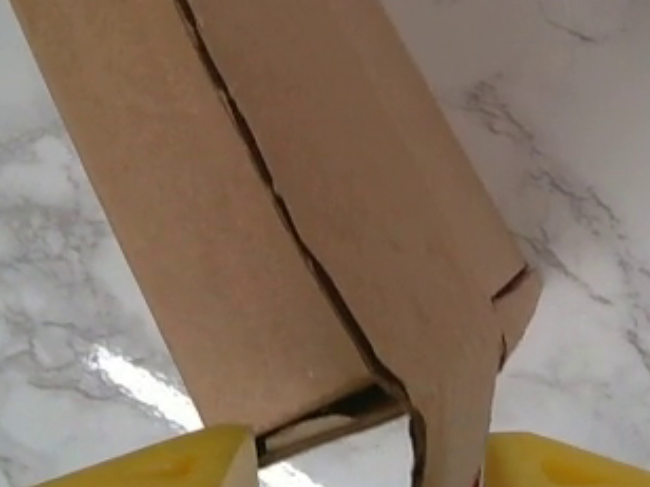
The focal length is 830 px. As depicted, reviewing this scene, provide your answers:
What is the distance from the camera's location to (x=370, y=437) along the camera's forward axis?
296mm

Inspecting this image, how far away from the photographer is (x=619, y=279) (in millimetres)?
271

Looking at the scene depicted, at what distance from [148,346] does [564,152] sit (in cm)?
16.7

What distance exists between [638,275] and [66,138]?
219mm

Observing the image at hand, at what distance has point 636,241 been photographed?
0.884ft

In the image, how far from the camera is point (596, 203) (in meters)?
0.27

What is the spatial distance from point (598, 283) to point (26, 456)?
0.22 m

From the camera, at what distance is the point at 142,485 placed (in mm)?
84

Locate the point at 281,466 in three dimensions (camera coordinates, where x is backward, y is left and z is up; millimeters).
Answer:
(-304, 15, -78)

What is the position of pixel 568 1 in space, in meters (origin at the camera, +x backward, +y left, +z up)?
(-0.274, -0.084, 0.083)

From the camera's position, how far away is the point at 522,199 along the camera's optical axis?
0.28m

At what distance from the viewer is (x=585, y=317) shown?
0.28m

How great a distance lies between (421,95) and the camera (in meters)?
0.28

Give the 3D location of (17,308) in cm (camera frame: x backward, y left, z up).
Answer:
(-33.6, 12.0, -2.5)

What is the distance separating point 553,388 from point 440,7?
0.14 meters

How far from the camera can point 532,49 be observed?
0.28 m

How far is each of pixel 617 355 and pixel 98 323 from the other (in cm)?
18.9
